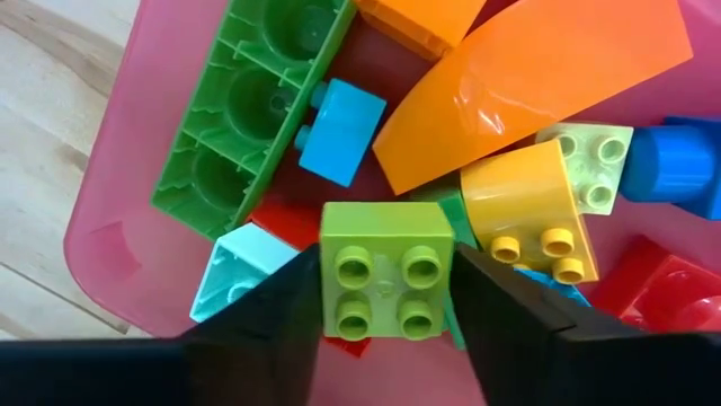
With 12 o'clock as straight ahead, which is closer to the direction of the yellow rounded block located at (526, 221) for a viewer at the camera looking where it looks: 3 o'clock or 9 o'clock?
(a) 3 o'clock (b) 9 o'clock
-> (a)
After a 90-degree counterclockwise rotation of the image, is the red block located at (659, 292) positioned below or above the light blue block located at (334, 142)?
(a) below (b) above
-> (b)
Suppose a pointer is wrongly resting on the yellow rounded block located at (526, 221) instead of the light blue block located at (334, 142). To fix it, should it slide left or right in the picture?
(a) left (b) right
-> (a)
Would cropping away the left half of this picture keep the red block located at (659, 292) in view?
(a) no (b) yes
-> (b)
If y grows downward from the top of the photo, does the red block located at (659, 292) have a bigger y than the light blue block located at (334, 142)?
(a) yes (b) no
-> (a)
